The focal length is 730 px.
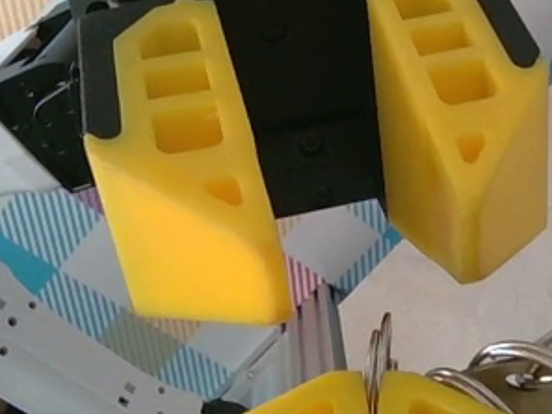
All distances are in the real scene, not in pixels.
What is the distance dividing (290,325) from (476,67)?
2.537ft

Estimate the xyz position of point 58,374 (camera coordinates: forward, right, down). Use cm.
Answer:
(53.5, -14.8, 11.4)

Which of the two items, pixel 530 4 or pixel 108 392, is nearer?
pixel 108 392

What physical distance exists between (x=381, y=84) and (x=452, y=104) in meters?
0.02

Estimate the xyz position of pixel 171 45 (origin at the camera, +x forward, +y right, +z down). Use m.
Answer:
(0.139, -0.020, -0.031)

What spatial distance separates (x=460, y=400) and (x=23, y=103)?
24.0 centimetres

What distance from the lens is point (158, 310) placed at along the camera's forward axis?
4.80 inches

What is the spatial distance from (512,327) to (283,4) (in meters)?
0.45

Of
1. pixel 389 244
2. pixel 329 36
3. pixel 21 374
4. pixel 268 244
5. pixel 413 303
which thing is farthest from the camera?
pixel 389 244

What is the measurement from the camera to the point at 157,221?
112 mm

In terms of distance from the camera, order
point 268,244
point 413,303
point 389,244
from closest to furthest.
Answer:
point 268,244, point 413,303, point 389,244

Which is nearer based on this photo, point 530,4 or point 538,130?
point 538,130

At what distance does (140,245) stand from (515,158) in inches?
2.37

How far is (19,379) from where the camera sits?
52.4cm

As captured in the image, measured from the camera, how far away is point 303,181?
181mm

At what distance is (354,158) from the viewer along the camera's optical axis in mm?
181

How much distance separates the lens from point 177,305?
0.12 metres

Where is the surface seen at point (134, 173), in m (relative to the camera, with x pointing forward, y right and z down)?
(0.111, -0.021, -0.005)

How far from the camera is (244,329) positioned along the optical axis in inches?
35.52

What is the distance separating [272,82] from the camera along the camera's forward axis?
0.557 ft

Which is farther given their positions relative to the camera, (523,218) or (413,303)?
(413,303)

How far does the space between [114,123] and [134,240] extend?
19 millimetres

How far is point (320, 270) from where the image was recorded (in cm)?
86.8
